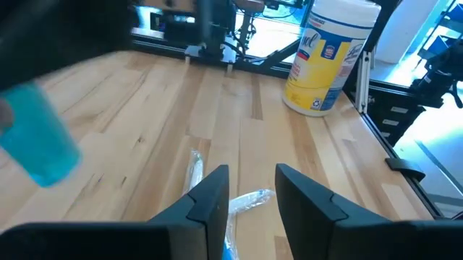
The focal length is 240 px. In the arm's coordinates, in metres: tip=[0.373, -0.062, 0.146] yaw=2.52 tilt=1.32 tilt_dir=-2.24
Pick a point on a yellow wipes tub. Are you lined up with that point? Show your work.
Yellow wipes tub: pixel (341, 21)
Going straight down, the gripper lands: below the image
Gap right in the image ≈ 0.157 m
Gap up in the image ≈ 0.320 m
Image right, in the arm's axes = (cos(yaw), sin(yaw)) = (cos(2.52), sin(2.52)) = (-0.813, 0.582)
Image up, in the arm's axes = (-sin(yaw), cos(yaw)) = (-0.582, -0.813)
Move = gap right × image right + gap up × image up = 0.157 × (-0.813, 0.582) + 0.320 × (-0.582, -0.813) = (-0.314, -0.169) m
Target = tip + move = (0.373, -0.062) + (-0.314, -0.169) = (0.059, -0.231) m
Distance to move = √((-0.314)² + (-0.169)²) = 0.357 m
Lined up (within 0.02 m)? 0.357 ≥ 0.02, so no
